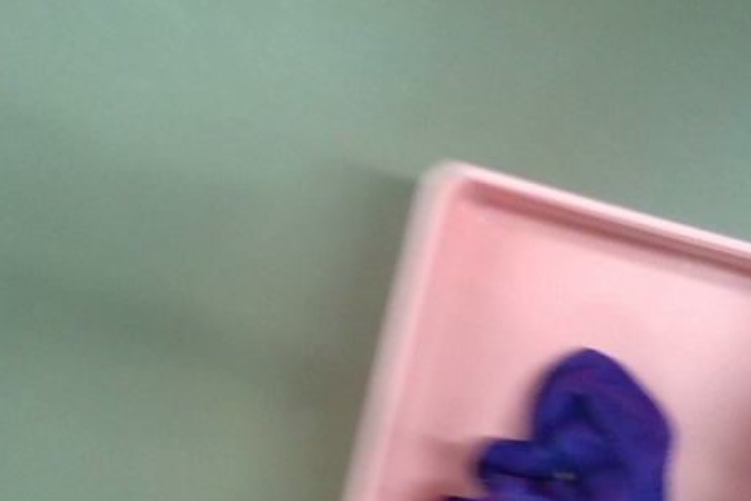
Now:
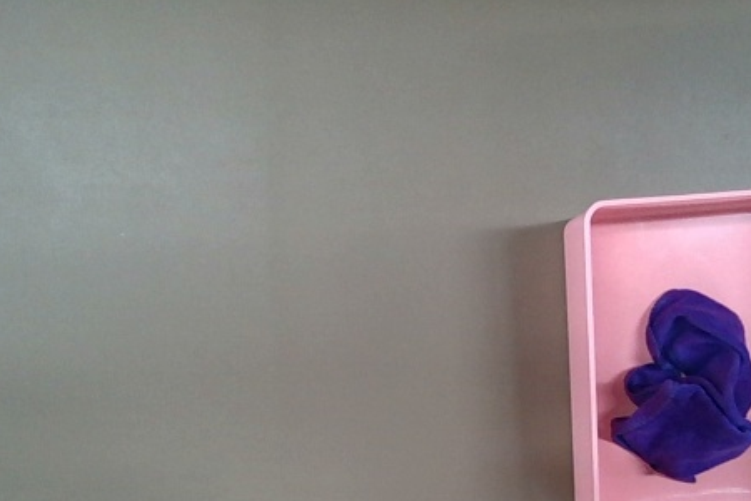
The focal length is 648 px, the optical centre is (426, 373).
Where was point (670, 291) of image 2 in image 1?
[585, 350]
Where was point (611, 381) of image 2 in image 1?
[459, 443]
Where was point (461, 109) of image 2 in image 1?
out of view
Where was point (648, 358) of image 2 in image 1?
[523, 432]
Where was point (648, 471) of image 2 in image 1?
out of view
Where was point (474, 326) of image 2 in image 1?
[293, 297]
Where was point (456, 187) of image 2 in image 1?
[322, 83]
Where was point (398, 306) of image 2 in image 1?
[193, 230]
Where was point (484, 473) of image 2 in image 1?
[254, 498]
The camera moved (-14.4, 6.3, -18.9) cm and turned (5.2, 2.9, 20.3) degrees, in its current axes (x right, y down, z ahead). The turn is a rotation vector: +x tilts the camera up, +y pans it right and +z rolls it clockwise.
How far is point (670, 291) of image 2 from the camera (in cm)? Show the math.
Match in image 1: (585, 350)
Lens distortion: small
Without the rotation = (585, 350) rotated by (-5.2, -2.9, -20.3) degrees = (544, 360)
Shift in x = 544 - 670 = -126 px
Pixels from centre = 544 - 426 = 118 px
Depth = (focal length · move right - pixels from centre · move ahead) / shift = (648 · (-14.4) - 118 · (-18.9)) / (-126) = (-9331.2 - (-2230.2)) / (-126) = -7101 / (-126) = 56.4 cm
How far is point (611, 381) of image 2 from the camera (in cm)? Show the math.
Match in image 1: (459, 443)
Lens distortion: small
Without the rotation = (459, 443) rotated by (-5.2, -2.9, -20.3) degrees = (460, 492)
Shift in x = 460 - 611 = -151 px
Pixels from centre = 460 - 426 = 34 px
Depth = (focal length · move right - pixels from centre · move ahead) / shift = (648 · (-14.4) - 34 · (-18.9)) / (-151) = (-9331.2 - (-642.6)) / (-151) = -8688.6 / (-151) = 57.5 cm
